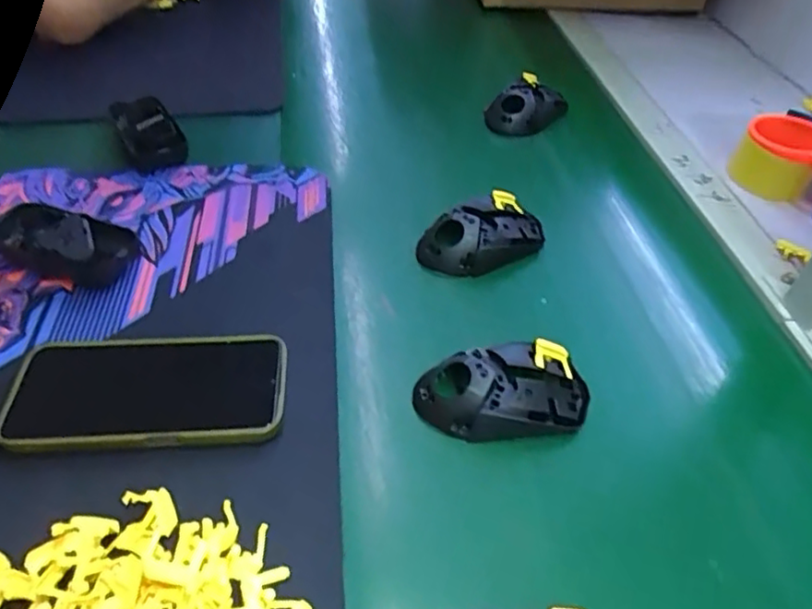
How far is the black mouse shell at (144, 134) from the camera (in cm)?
60.6
